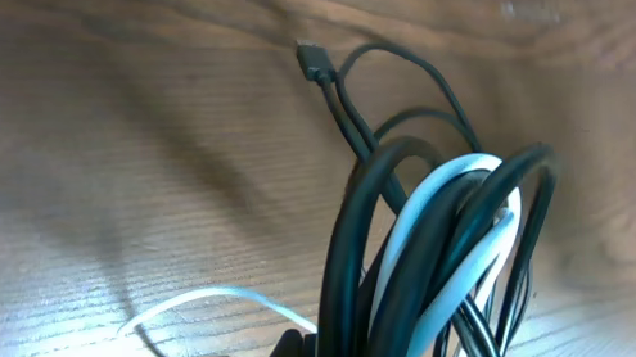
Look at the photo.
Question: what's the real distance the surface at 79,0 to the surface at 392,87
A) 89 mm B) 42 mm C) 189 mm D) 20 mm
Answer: C)

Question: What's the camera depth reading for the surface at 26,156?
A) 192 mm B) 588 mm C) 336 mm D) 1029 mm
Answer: A)

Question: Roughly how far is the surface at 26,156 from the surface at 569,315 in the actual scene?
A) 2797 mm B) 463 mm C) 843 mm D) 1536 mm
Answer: B)

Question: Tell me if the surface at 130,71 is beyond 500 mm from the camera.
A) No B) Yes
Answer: A)

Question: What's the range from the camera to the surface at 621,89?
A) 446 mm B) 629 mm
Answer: A)

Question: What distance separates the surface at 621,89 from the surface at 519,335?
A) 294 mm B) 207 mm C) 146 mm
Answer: A)

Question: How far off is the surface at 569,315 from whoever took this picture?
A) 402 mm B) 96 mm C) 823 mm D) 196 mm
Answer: A)

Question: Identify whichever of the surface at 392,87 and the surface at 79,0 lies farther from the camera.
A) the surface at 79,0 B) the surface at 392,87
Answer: B)

